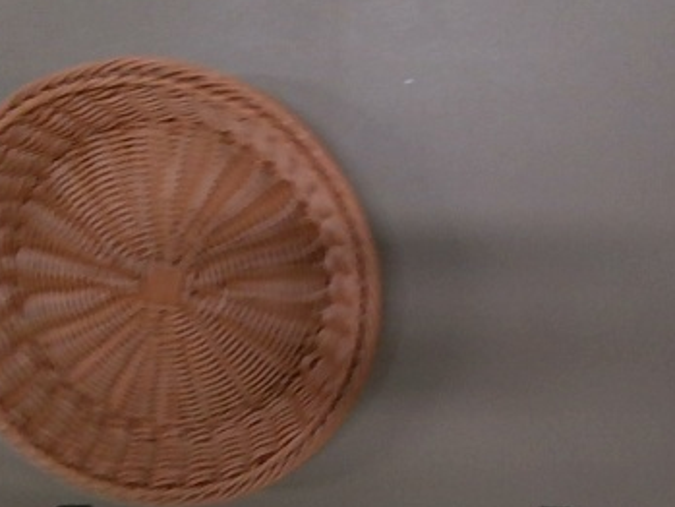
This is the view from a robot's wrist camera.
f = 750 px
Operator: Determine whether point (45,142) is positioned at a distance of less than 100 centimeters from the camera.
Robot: yes
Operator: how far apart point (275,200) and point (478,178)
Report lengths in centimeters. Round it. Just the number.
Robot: 14
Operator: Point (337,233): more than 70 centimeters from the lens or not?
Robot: no
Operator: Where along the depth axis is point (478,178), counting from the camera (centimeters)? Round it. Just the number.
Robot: 51
